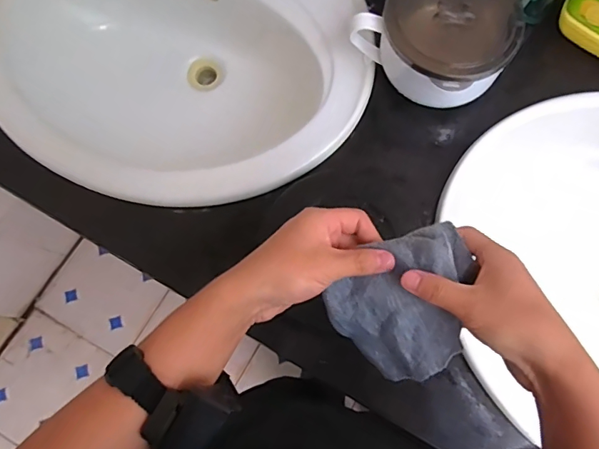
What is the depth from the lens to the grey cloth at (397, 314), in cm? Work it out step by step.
Edge pixels: (422, 227), (421, 382)
True size parallel to the image plane: about 12.3 cm
Size in pixels = sqrt((422 - 421)^2 + (382 - 227)^2) = 155 px
Focal length: about 470 px
Distance from the camera = focal length * true size / size in pixels = 470 * 12.3 / 155 = 37.3 cm
